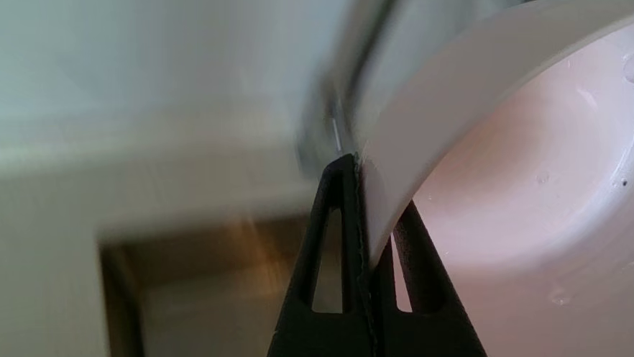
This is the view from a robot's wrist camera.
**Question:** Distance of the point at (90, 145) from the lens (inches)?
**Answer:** That's 19.1 inches.

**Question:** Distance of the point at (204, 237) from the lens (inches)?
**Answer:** That's 20.9 inches.

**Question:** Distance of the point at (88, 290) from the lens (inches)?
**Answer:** That's 17.5 inches.

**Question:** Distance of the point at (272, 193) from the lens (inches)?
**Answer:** That's 21.8 inches.

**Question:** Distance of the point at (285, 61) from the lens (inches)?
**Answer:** That's 20.0 inches.

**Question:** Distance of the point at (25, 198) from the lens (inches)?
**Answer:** That's 18.6 inches.

